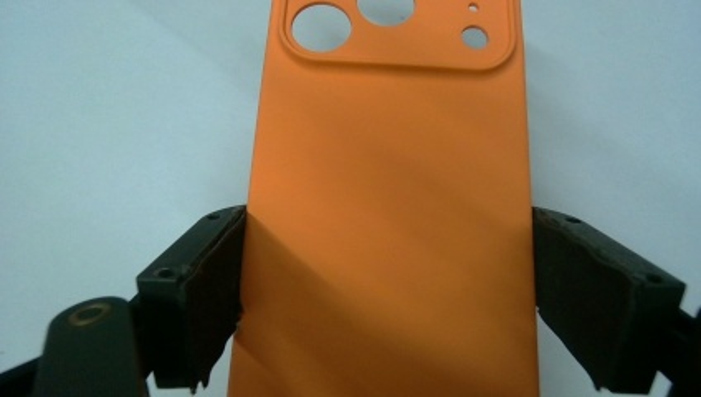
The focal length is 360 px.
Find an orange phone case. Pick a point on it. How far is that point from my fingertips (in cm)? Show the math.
Where the fingertips would meet: pixel (378, 219), depth: about 11.2 cm
Orange phone case: pixel (387, 290), depth: about 7.9 cm
Ahead = object depth - fingertip depth = 7.9 - 11.2 = -3.3 cm
Right of the fingertips: about -0.1 cm
Down from the fingertips: about 1.4 cm
Distance = sqrt(ahead^2 + right^2 + down^2) = sqrt((-3.3)^2 + (-0.1)^2 + 1.4^2) = 3.6 cm
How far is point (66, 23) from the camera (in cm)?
17.2
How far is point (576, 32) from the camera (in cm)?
15.3
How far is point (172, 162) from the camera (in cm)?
15.0
